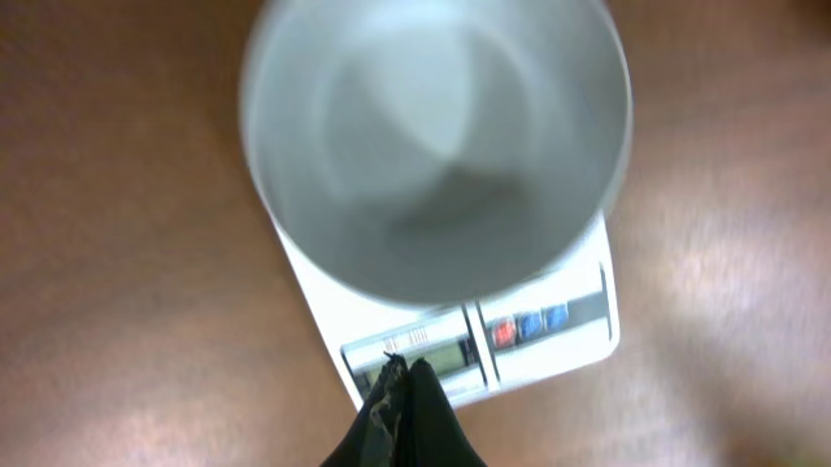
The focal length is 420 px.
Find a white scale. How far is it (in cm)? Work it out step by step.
Pixel: (500, 341)
Edge pixels: (314, 318), (616, 307)
Apparent span = √((616 − 314)² + (318 − 307)²) = 302 px
Real span ≈ 16.0 cm
Depth = focal length × real span ÷ apparent span = 420 × 16.0 ÷ 302 = 22.3 cm
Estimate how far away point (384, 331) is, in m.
0.216
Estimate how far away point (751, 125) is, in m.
0.226
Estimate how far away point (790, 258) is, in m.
0.248
